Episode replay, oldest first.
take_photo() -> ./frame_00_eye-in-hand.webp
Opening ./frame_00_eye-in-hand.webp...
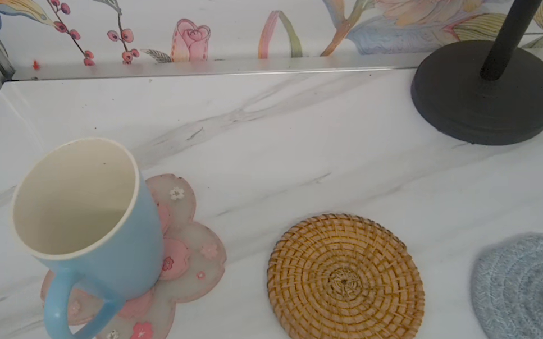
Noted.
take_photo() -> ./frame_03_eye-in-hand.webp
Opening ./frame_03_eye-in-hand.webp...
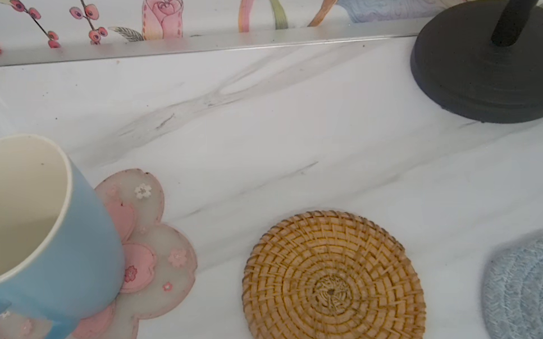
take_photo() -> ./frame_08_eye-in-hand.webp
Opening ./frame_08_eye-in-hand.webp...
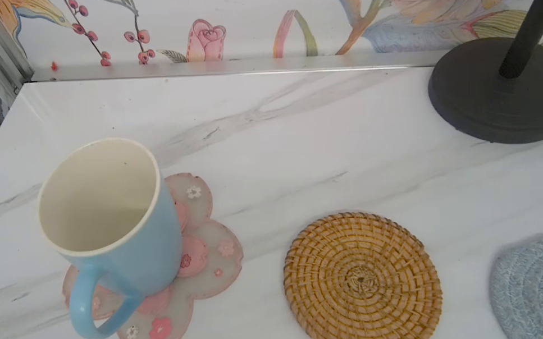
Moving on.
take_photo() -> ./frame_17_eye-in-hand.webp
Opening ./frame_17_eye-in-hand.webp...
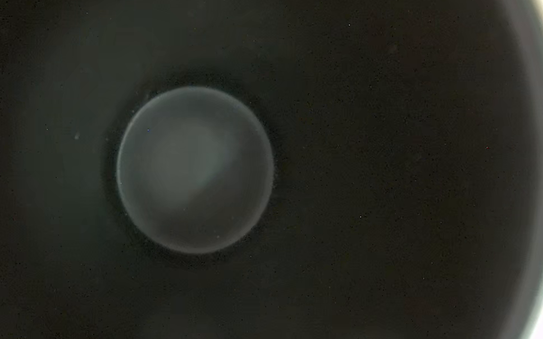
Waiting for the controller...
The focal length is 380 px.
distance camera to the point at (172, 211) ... 5.4 in
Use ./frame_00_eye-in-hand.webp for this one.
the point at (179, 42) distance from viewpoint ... 17.9 in
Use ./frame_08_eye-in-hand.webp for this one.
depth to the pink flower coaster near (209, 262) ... 12.0 in
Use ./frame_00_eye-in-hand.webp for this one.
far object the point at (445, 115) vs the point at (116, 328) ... The point at (445, 115)
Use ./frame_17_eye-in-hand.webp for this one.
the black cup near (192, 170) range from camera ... 5.4 in
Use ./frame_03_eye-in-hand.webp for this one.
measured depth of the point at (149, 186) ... 11.5 in
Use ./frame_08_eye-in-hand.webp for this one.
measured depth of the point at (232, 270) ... 11.9 in
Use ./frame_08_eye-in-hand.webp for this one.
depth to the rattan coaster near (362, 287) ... 11.4 in
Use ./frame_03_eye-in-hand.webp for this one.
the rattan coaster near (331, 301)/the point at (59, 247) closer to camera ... The point at (59, 247)
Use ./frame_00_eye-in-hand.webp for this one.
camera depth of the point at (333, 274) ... 11.5 in
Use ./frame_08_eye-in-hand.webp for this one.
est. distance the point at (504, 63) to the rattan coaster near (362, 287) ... 8.8 in
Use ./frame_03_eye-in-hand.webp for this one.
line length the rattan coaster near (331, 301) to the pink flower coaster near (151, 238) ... 5.2 in
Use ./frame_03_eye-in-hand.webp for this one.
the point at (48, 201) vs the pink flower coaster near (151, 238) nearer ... The point at (48, 201)
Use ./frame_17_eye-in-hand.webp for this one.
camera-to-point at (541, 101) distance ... 2.1 in
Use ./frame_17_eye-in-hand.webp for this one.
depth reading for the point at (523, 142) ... 2.2 in
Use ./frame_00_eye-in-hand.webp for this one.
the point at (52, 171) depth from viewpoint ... 9.2 in
